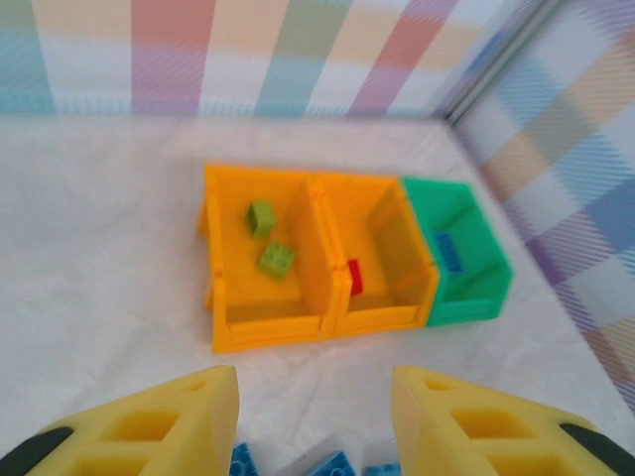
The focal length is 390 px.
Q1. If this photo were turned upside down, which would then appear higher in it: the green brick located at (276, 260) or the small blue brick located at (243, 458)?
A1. the small blue brick

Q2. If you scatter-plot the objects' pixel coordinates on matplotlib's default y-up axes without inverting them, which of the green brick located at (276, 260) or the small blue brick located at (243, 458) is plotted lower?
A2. the green brick

